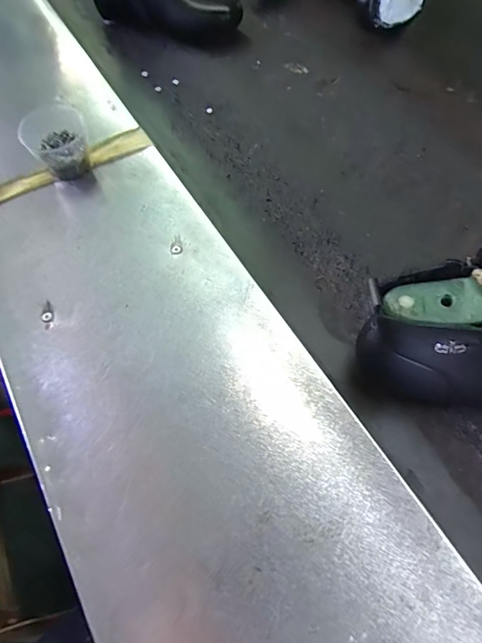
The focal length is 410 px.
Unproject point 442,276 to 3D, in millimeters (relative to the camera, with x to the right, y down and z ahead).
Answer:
(136, -30, 274)

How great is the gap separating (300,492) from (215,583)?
0.080m

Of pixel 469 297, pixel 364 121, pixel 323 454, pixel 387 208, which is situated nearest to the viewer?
pixel 469 297

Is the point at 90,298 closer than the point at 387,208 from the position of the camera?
Yes

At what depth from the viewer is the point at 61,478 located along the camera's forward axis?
29.9 centimetres

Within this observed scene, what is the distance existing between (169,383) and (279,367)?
0.090 metres

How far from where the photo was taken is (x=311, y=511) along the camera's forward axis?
284 mm

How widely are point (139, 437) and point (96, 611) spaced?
0.110 m

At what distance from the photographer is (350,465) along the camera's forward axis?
0.296m

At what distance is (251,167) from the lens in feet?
1.611

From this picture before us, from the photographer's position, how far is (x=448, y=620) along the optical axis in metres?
0.250

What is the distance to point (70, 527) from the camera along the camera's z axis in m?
0.284

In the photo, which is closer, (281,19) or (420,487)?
(420,487)

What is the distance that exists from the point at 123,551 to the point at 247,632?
94 millimetres

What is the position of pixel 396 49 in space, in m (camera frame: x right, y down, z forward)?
(0.223, -0.390, 0.585)

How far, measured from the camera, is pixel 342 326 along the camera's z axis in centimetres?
38.9

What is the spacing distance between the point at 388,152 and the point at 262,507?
1.386 feet

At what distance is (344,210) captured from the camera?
44.7cm

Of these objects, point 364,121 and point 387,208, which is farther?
point 364,121

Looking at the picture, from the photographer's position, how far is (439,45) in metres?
0.584

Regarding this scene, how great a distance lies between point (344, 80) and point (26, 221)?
446 mm

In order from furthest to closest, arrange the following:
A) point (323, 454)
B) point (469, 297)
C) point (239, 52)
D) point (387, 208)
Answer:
point (239, 52)
point (387, 208)
point (323, 454)
point (469, 297)

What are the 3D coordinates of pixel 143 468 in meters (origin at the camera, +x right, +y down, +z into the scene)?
(-0.072, 0.109, 0.301)
